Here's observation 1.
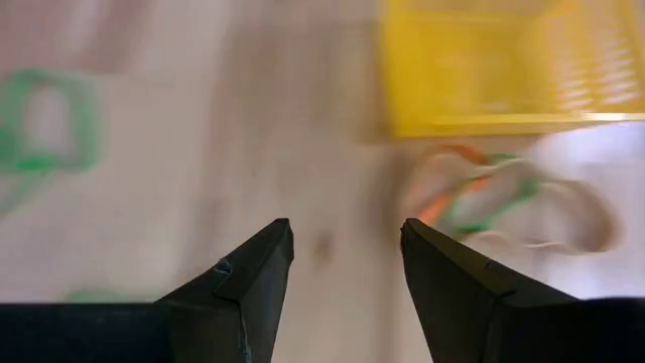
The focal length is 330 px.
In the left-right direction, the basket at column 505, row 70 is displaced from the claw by 125 mm right.
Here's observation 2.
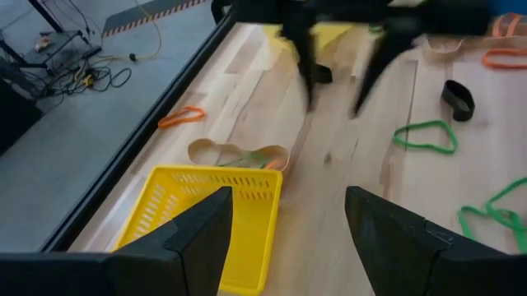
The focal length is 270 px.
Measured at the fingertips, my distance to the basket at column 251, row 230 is 197 mm.
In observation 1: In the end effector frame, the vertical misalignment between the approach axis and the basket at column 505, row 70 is 46 mm up.
